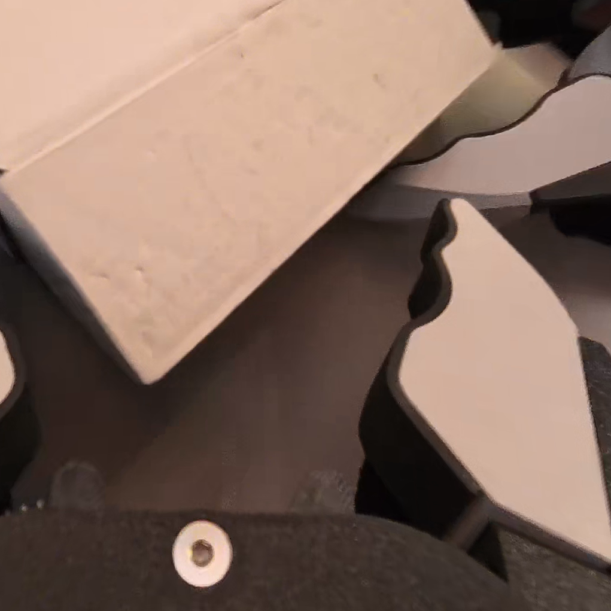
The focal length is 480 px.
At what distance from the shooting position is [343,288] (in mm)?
186

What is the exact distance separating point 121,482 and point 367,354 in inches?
3.61

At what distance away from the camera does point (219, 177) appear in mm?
105

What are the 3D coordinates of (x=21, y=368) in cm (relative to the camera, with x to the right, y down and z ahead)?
(-4.4, 0.9, 6.9)

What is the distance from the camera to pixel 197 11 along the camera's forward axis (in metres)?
0.106

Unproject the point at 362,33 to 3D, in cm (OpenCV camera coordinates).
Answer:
(1.6, -7.7, 12.9)

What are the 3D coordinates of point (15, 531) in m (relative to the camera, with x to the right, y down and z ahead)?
(-0.031, 0.023, 0.051)

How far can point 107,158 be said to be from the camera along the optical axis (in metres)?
0.091

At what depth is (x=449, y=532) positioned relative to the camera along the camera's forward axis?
74 mm

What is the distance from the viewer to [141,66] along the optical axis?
0.097 meters

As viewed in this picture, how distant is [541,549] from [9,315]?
0.136m

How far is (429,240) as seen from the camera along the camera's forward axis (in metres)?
0.130

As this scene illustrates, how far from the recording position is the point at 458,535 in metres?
0.073

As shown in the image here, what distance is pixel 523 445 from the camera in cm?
7.6
